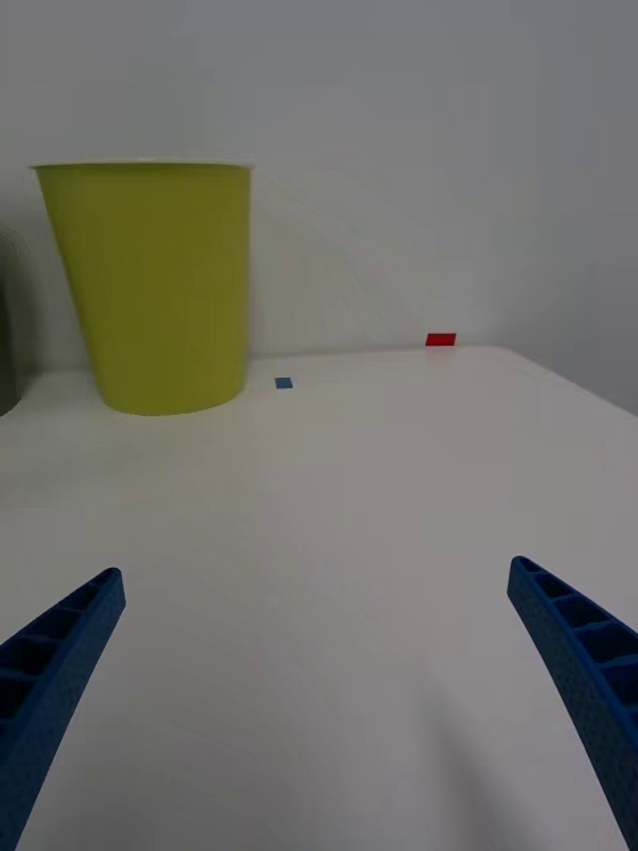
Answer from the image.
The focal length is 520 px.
Planning a pinch grasp on the light green bin: how wide is it, in centimeters?
Answer:
16.8
how far away is the light green bin from the camera in this shot
Use centimeters.
Answer:
46.4
